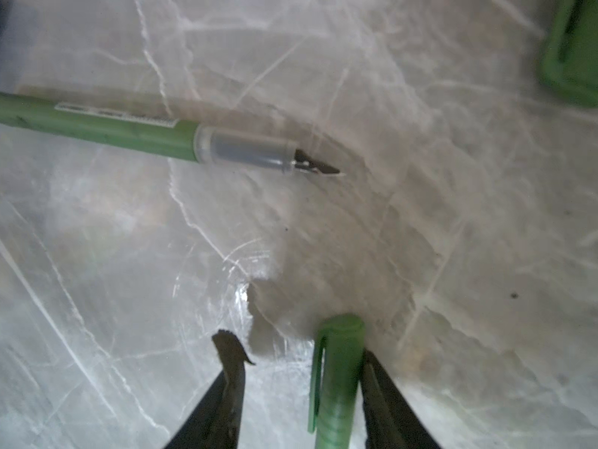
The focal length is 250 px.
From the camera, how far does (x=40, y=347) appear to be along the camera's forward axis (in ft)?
0.401

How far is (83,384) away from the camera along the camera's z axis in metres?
0.124

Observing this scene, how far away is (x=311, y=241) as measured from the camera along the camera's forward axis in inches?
3.51

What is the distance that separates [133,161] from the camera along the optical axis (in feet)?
0.302

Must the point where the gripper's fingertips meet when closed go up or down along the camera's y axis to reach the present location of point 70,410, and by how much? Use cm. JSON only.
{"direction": "down", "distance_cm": 3.9}

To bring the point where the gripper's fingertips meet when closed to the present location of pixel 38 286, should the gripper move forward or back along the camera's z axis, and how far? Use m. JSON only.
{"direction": "forward", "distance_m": 0.019}

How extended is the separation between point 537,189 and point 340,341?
7.6 cm

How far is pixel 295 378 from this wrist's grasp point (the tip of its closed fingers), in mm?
13

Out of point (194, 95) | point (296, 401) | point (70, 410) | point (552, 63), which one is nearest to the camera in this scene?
point (552, 63)

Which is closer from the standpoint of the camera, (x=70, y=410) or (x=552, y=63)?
(x=552, y=63)

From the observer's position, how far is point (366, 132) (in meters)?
0.078

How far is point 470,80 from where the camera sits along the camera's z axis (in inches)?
2.79

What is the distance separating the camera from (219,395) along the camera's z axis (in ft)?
0.233

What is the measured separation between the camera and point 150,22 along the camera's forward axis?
80 mm

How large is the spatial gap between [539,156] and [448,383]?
0.078 meters

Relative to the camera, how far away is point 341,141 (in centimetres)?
8.0

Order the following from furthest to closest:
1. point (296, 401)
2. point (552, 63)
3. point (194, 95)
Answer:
1. point (296, 401)
2. point (194, 95)
3. point (552, 63)

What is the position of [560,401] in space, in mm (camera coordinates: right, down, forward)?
(92, 59, 89)

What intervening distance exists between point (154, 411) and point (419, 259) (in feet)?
0.446

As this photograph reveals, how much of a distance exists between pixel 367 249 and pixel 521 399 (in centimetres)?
7.6

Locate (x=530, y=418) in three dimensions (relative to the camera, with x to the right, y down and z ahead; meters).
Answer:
(0.085, 0.066, 0.092)

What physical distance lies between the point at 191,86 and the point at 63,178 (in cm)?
6.4

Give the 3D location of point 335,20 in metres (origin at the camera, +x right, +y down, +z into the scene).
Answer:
(0.011, -0.055, 0.072)

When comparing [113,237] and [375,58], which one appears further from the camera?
[113,237]

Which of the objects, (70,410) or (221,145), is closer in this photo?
(221,145)

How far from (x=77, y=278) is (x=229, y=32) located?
0.365 feet

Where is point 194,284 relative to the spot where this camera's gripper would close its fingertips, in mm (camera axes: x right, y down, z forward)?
(-41, -28, 6)
